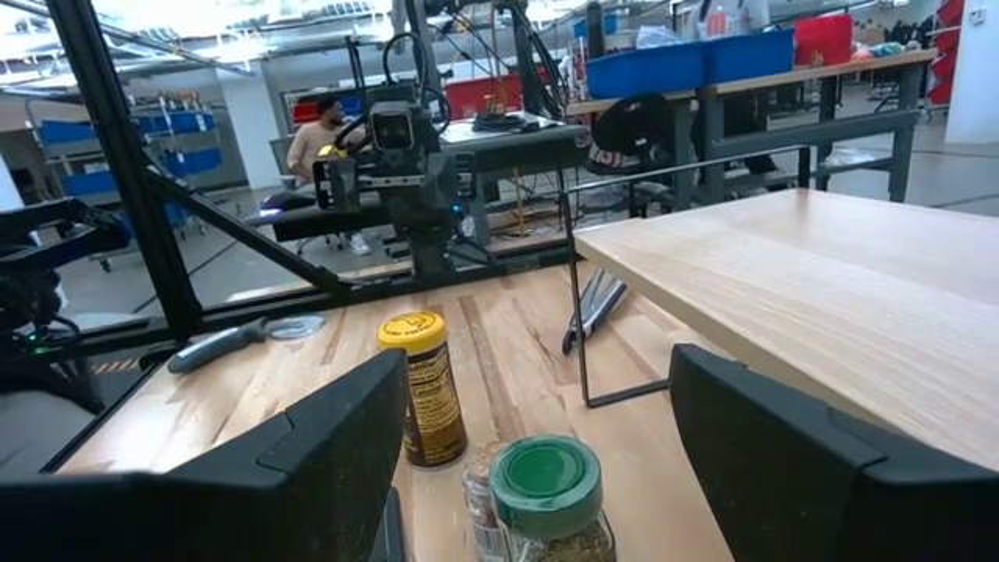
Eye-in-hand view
**How far is the jar at (473, 484) from me, looking through this camera, in inches? Answer in JSON.**
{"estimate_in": 11.0}

**Lining up with the jar at (473, 484) — what's the left/right and up/down move for the gripper, in inches? Answer in JSON. Positive means right and down.**
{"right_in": -0.9, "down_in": 5.8}

**What lateral correction lines the TCP up with the lid at (547, 489), in inches? Answer in JSON. Positive means right.**
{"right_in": 0.3}

**What's the camera's distance to the lid at (547, 489), in inches? Answer in JSON.**
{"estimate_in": 7.5}

